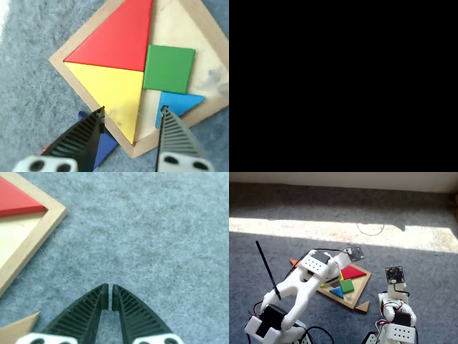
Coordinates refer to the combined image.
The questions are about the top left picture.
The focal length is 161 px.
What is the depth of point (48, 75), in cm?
15.7
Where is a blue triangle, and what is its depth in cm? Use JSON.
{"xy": [179, 102], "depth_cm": 13.5}
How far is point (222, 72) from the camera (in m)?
0.130
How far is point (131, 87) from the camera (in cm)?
13.8
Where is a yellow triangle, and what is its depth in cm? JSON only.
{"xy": [111, 89], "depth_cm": 14.1}
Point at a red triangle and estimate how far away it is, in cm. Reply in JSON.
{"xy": [119, 36], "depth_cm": 12.9}
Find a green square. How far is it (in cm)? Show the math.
Pixel: (168, 68)
Edge pixels: (165, 92), (172, 46)
Apparent span = √((172 - 165)² + (92 - 46)²) = 47 px
True span ≈ 3.7 cm
Depth = focal length · true span / apparent span = 161 · 3.7 / 47 = 12.7 cm
